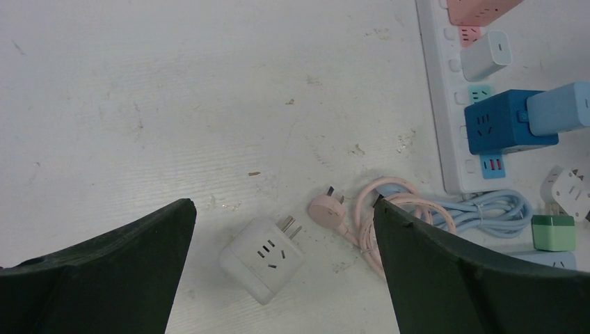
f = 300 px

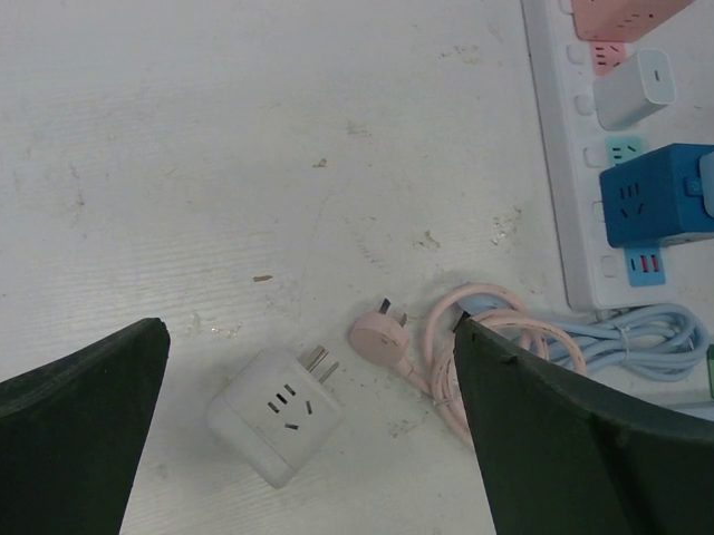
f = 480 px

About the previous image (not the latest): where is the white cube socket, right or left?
right
